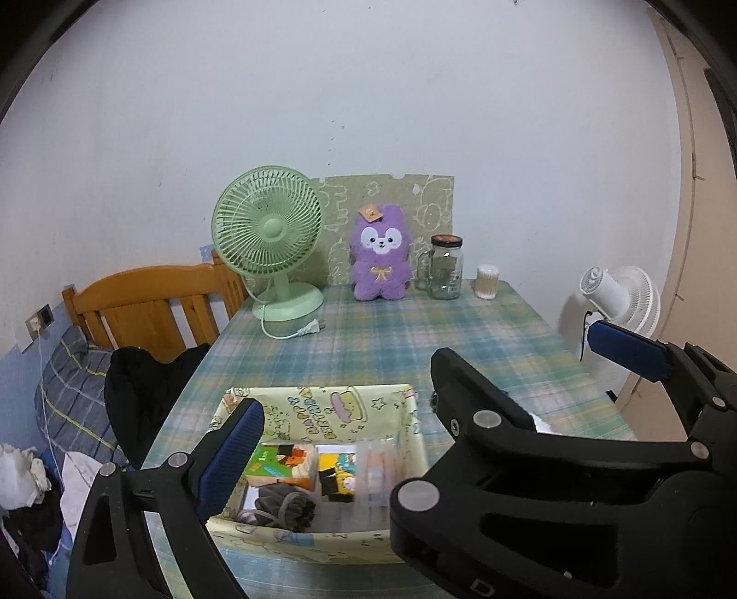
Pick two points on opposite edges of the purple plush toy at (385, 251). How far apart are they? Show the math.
Actual size ≈ 12.7 cm
Edges: (352, 253), (408, 251)
Size in the image = √((408 - 352)² + (253 - 251)²) = 56 px
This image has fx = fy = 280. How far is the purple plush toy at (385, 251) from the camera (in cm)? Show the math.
Depth = focal length · actual size / size in the image = 280 · 12.7 / 56 = 63.5 cm
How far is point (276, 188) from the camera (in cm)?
44.0
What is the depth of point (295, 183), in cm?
45.1
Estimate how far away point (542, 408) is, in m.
0.340
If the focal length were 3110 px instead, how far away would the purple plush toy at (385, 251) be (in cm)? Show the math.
Depth = focal length · actual size / size in the image = 3110 · 12.7 / 56 = 705.3 cm
